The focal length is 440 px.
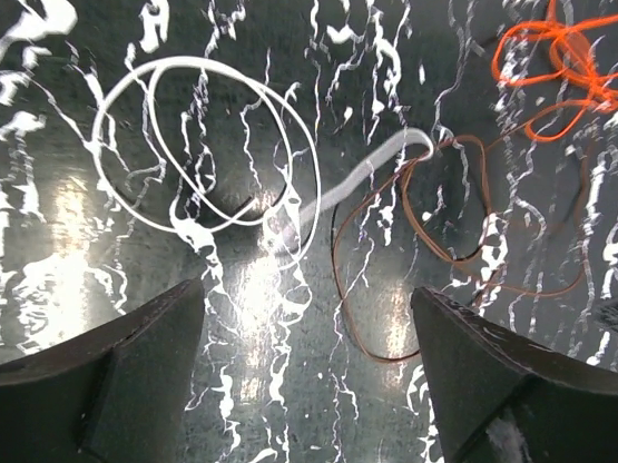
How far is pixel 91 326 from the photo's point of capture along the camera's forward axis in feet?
0.815

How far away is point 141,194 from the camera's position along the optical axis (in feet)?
0.812

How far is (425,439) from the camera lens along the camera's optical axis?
0.331 meters

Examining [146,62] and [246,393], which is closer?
[146,62]

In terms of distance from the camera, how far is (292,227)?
0.907 ft

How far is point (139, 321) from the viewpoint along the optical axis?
0.105 m

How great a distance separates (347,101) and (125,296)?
18.0 centimetres

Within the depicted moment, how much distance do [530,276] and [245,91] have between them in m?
0.258

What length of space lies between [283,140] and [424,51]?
0.114 meters

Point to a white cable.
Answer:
[155, 117]

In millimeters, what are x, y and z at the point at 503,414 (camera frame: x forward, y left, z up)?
(79, -36, -34)

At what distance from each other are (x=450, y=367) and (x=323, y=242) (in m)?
0.178

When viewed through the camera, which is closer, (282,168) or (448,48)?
(282,168)

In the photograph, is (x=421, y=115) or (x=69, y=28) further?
(x=421, y=115)

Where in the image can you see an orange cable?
[577,51]

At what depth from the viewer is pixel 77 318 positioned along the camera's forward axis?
24.6 cm

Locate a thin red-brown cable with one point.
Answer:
(420, 234)

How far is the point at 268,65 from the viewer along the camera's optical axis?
0.259 metres

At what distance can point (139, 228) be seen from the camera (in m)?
0.249

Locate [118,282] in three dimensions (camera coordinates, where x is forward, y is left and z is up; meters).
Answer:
(0.250, 0.109, -0.029)
